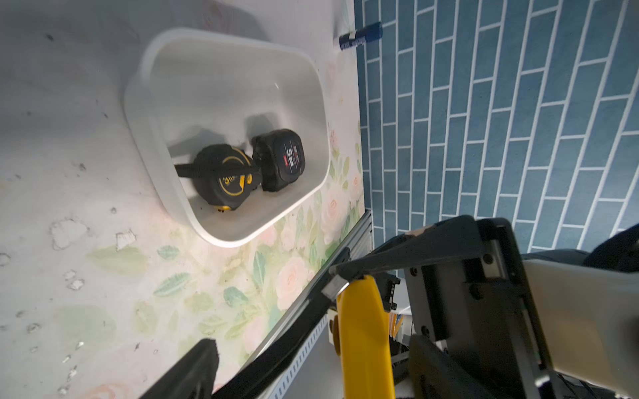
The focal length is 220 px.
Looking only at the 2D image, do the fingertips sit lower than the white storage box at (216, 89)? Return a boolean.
true

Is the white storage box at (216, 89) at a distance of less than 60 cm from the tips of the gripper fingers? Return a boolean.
true

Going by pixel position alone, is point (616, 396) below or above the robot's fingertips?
below

